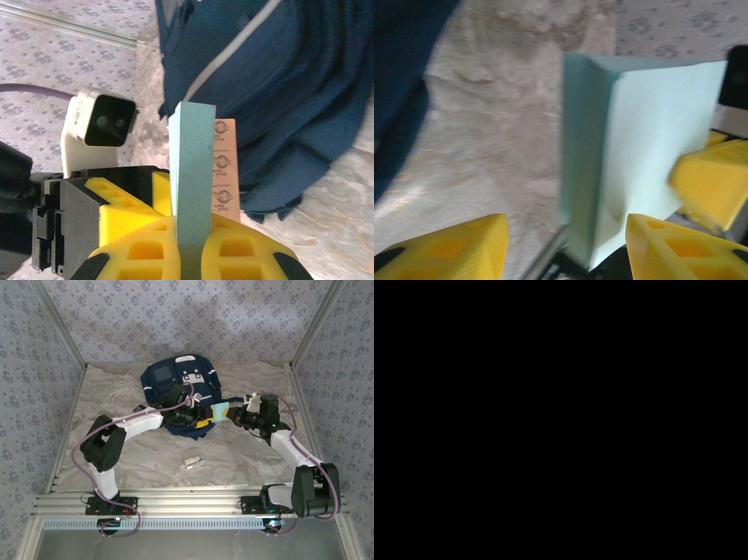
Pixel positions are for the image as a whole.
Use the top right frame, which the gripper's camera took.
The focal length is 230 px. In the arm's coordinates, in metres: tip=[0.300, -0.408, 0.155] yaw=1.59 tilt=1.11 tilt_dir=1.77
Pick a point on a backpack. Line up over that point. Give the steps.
Backpack: at (403, 70)
Going straight down, the gripper lands at: (388, 165)
Offset right in the picture ≈ 0.021 m
Offset up in the picture ≈ 0.062 m
Picture right, in the arm's axes = (cos(yaw), sin(yaw)) = (cos(1.59), sin(1.59)) = (-0.019, 1.000)
Picture up, in the arm's axes = (-sin(yaw), cos(yaw)) = (-1.000, -0.019)
Move = offset right × picture right + offset up × picture up = 0.021 × (-0.019, 1.000) + 0.062 × (-1.000, -0.019) = (-0.062, 0.020) m
Goal = tip + move = (0.300, -0.408) + (-0.062, 0.020) = (0.238, -0.388) m
Distance to move = √((-0.062)² + 0.020²) = 0.065 m
Lined up to begin with (within 0.02 m)? 0.065 ≥ 0.02, so no
